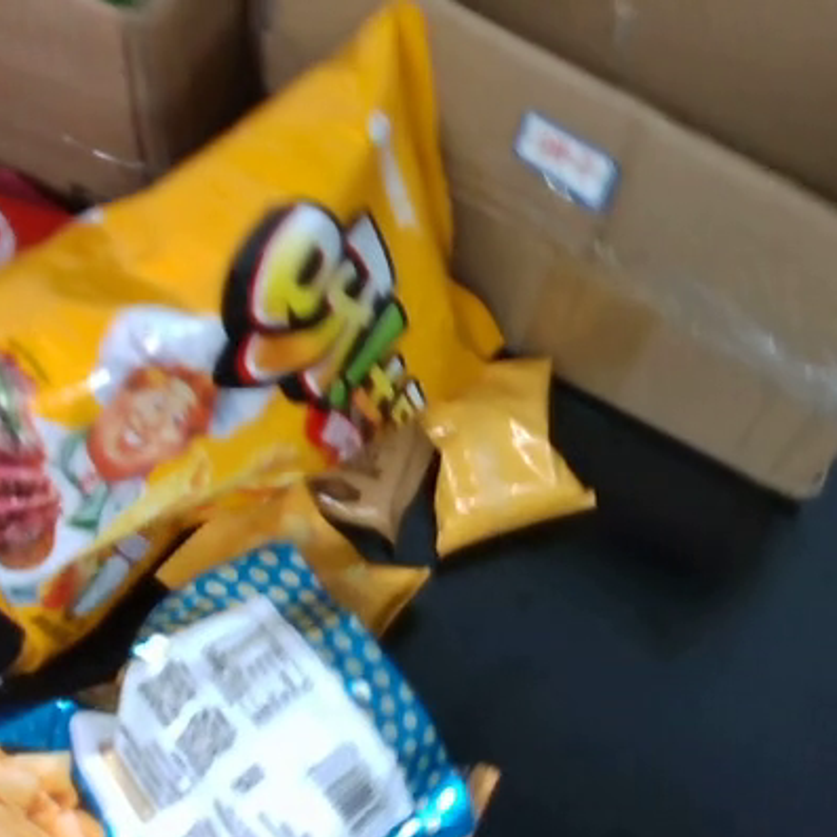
Input: Longest visible extent of the box label at 568,157?
Output: 4.2 cm.
